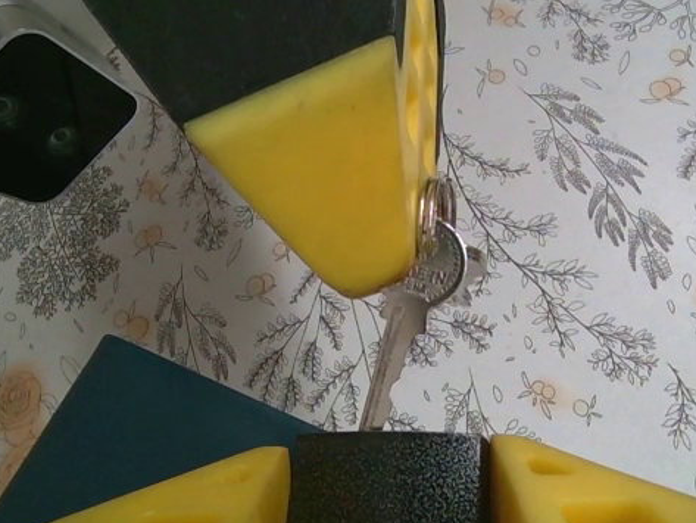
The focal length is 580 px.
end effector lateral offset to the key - right by 0.3 centimetres
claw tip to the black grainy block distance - 1.3 centimetres
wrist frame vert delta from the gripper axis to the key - up by 1.6 centimetres
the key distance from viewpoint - 10.4 centimetres
